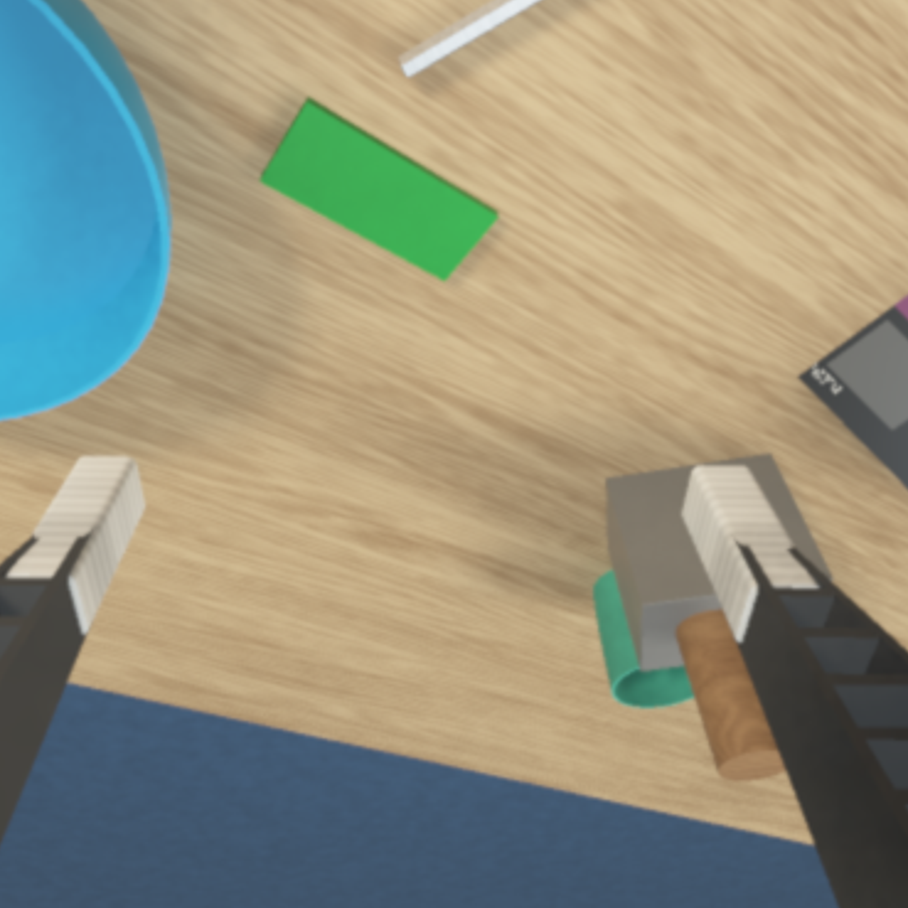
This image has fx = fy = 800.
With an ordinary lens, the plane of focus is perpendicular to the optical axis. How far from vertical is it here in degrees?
42
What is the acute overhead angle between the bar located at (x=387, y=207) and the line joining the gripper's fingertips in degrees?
33
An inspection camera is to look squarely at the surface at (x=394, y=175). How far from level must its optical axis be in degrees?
89
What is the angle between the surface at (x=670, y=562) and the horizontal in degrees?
90
